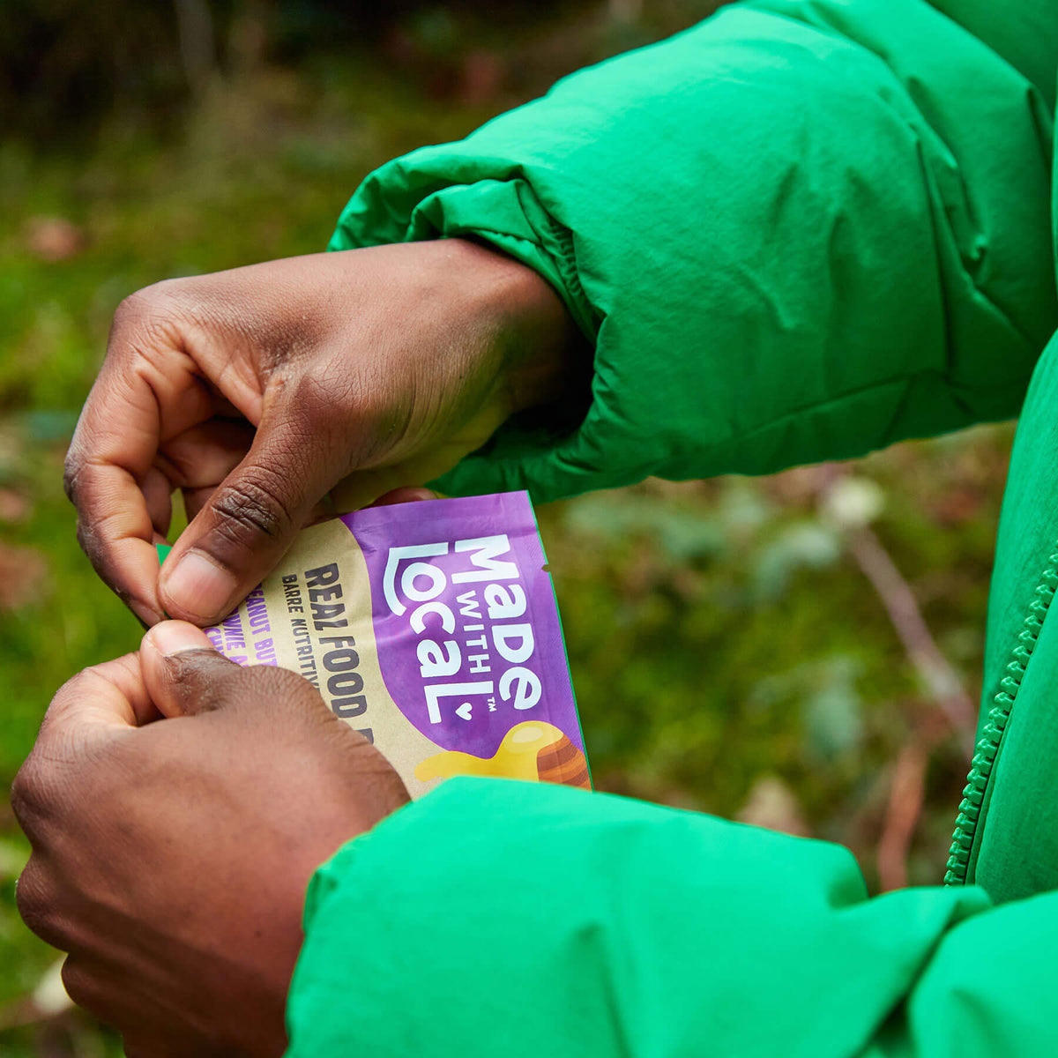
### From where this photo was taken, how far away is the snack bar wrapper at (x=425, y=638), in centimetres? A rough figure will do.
33 cm

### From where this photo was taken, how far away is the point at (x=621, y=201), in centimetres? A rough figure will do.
34 cm

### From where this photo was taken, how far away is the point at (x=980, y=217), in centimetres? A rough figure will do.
36 cm

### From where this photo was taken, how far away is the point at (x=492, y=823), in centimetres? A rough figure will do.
26 cm

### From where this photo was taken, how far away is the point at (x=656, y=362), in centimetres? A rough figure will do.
35 cm

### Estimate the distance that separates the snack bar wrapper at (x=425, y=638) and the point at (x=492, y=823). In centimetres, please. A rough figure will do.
8 cm

